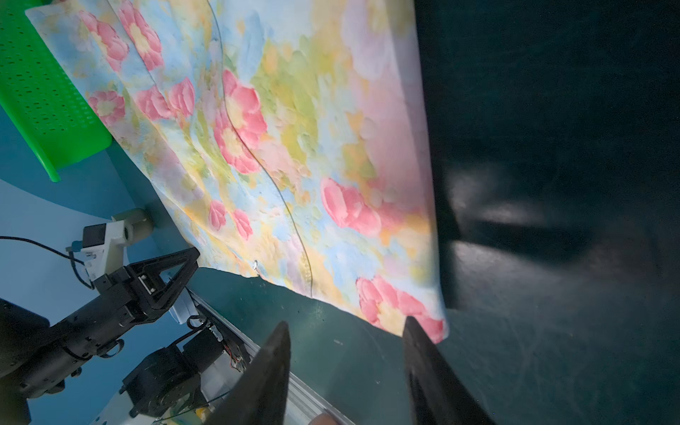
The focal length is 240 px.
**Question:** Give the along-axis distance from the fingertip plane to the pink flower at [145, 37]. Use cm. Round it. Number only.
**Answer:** 16

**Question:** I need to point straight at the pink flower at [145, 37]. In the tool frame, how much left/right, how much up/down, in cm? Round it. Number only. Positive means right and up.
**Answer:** [-15, 11]

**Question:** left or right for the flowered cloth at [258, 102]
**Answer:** left

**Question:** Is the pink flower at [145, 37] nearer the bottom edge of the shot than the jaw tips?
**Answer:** no

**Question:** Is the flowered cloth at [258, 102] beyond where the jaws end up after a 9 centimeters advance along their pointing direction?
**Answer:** no

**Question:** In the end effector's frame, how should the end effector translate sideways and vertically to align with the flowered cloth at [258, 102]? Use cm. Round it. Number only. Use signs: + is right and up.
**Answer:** [-4, 7]

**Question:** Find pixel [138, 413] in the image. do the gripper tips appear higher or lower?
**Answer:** higher

